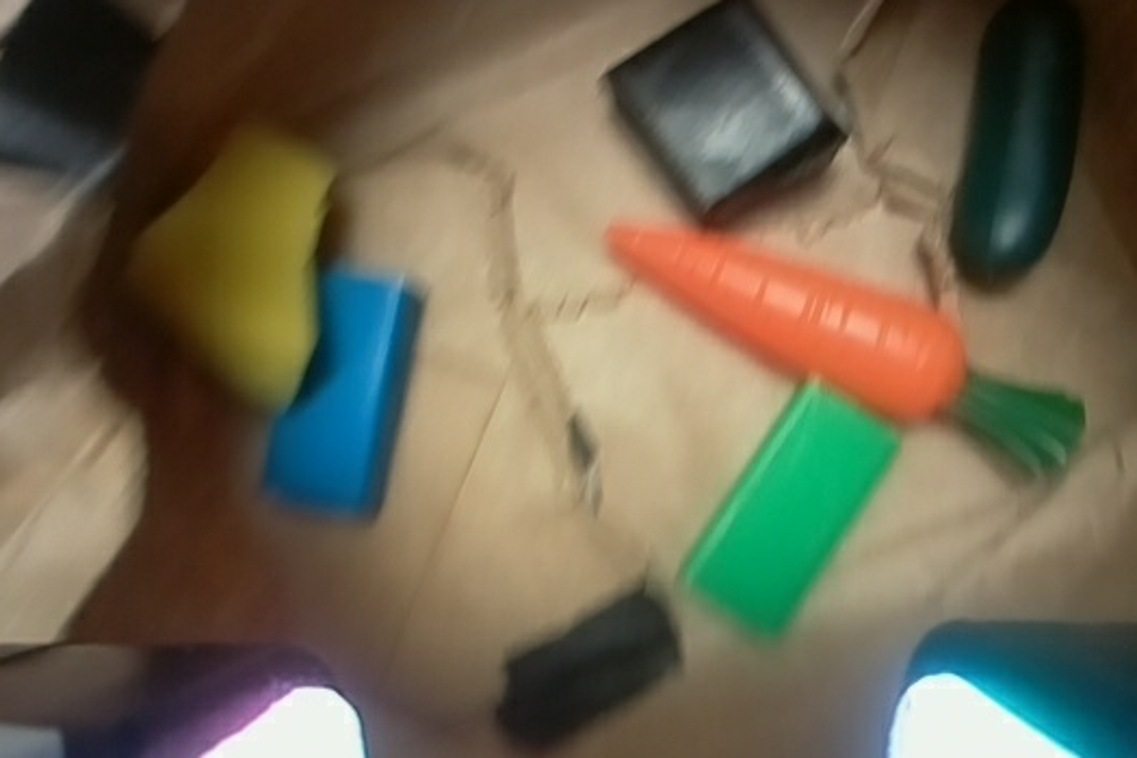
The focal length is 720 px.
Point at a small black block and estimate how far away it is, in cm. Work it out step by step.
Position in the image: (587, 665)
Edge pixels: (496, 721), (672, 624)
Size in the image = sqrt((672 - 496)^2 + (721 - 624)^2) = 201 px
Physical size: about 5.8 cm
Distance = focal length * physical size / size in the image = 720 * 5.8 / 201 = 20.8 cm
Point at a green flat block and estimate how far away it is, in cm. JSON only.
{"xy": [793, 510], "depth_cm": 18.8}
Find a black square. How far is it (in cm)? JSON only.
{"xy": [724, 98], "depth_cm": 18.1}
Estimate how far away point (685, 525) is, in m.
0.200
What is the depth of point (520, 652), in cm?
20.1
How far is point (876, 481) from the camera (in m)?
0.187
